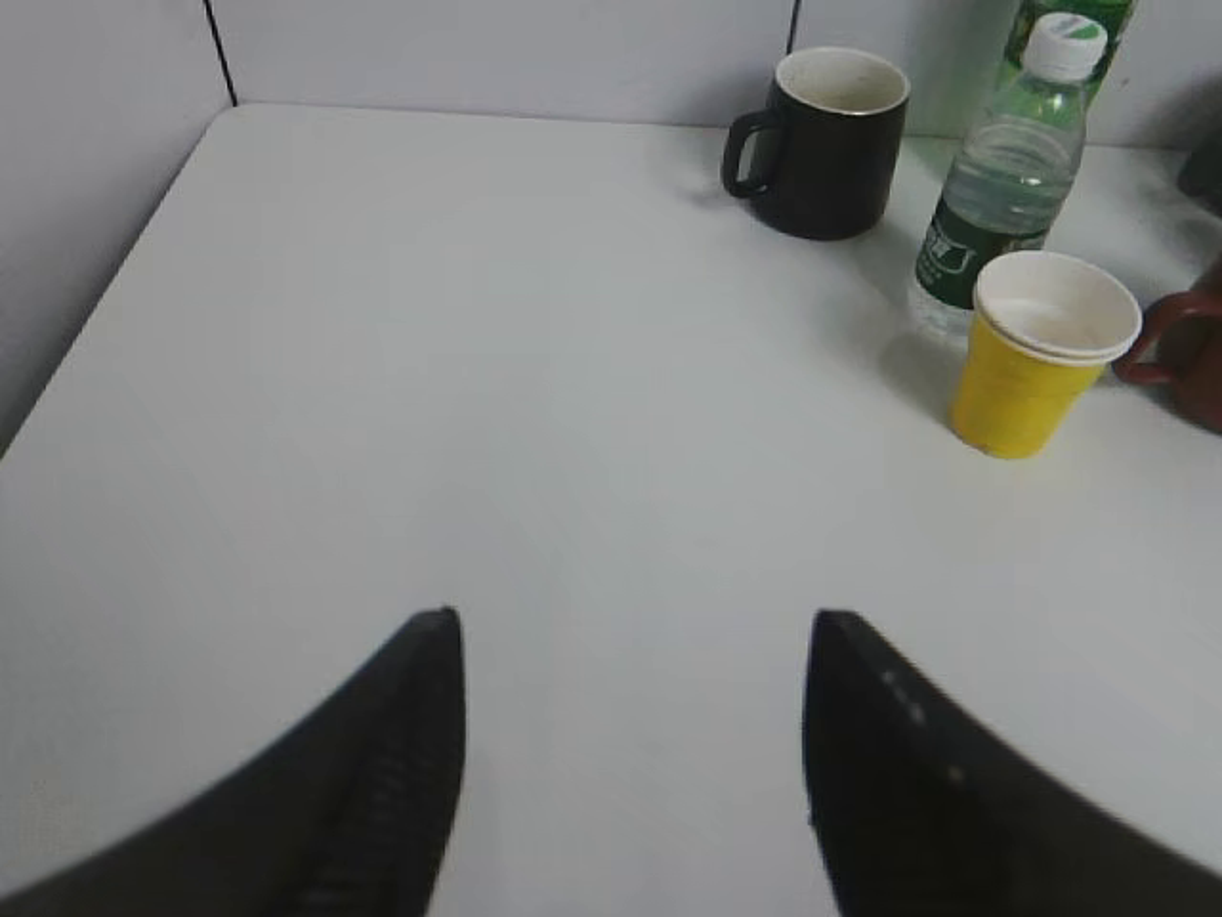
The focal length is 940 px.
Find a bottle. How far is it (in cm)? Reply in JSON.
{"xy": [1020, 157], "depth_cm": 46.5}
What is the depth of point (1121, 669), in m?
0.390
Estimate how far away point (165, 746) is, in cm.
35.0
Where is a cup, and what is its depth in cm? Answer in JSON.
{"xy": [829, 128], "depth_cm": 54.8}
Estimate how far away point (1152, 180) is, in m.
0.664
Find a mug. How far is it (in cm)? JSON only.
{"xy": [1186, 319], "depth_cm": 48.3}
